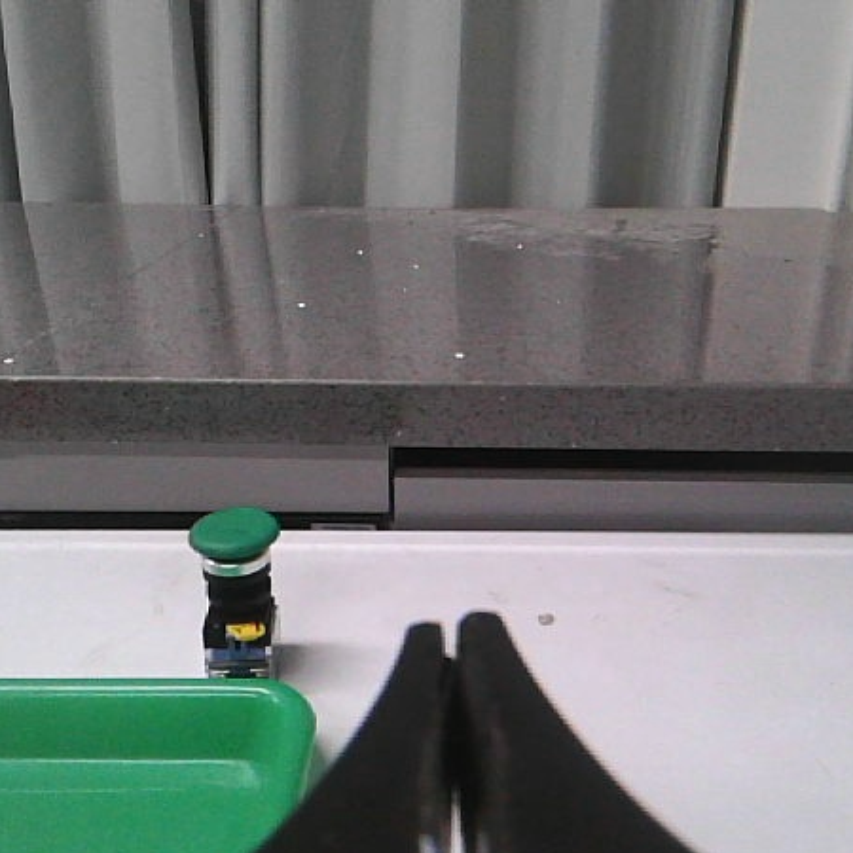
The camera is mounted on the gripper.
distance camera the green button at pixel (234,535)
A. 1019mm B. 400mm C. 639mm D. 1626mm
B
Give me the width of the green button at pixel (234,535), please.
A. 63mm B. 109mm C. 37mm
C
